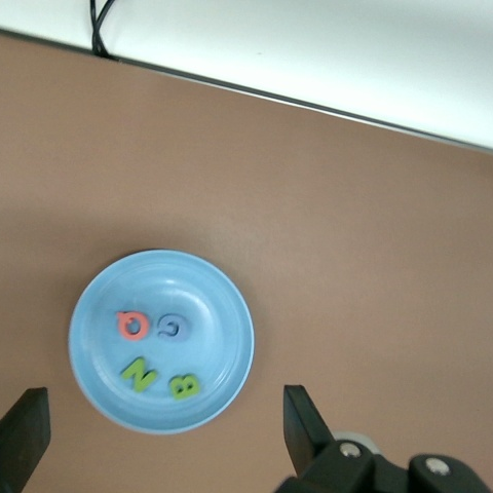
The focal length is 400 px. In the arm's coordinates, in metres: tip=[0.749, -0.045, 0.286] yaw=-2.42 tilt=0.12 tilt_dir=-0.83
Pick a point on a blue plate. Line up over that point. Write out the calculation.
Blue plate: pixel (98, 307)
Going straight down, the gripper lands at: (181, 303)
Error right in the picture ≈ -0.091 m
Error up in the picture ≈ -0.002 m
Picture right, in the arm's axes = (cos(yaw), sin(yaw)) = (cos(-2.42), sin(-2.42)) = (-0.751, -0.661)
Picture up, in the arm's axes = (-sin(yaw), cos(yaw)) = (0.661, -0.751)
Move = error right · picture right + error up · picture up = -0.091 · (-0.751, -0.661) + (-0.002) · (0.661, -0.751) = (0.067, 0.062) m
Goal = tip + move = (0.749, -0.045) + (0.067, 0.062) = (0.816, 0.017) m
Distance to move = √(0.067² + 0.062²) = 0.091 m
Already lined up (within 0.02 m)? 0.091 ≥ 0.02, so no
